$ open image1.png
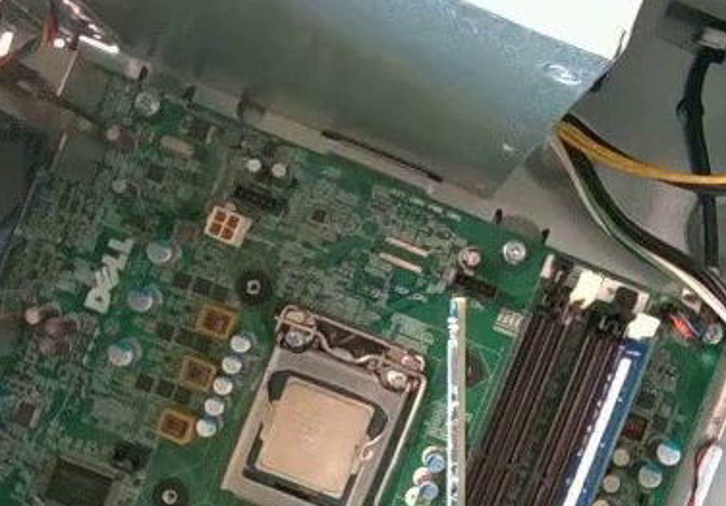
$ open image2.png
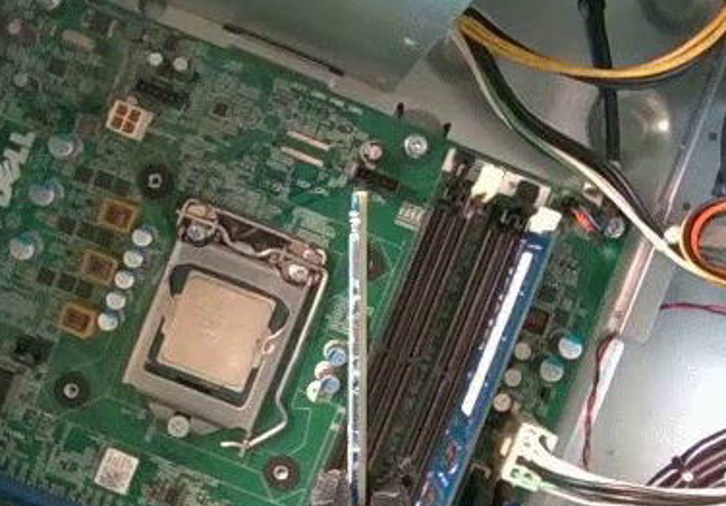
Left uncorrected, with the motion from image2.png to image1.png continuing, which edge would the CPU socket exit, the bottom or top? bottom
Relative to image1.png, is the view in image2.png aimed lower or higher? lower
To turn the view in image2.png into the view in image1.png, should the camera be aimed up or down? up
